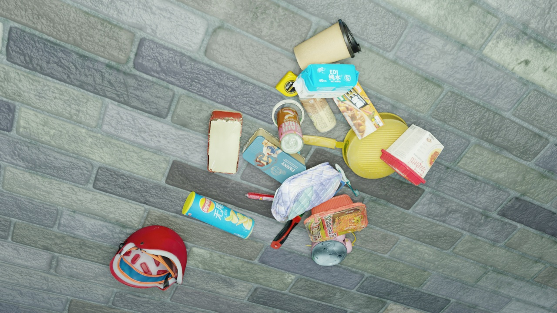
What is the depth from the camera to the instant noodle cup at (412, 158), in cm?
105.0
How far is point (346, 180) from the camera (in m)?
1.15
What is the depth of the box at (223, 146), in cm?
106.2
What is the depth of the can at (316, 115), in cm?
103.3
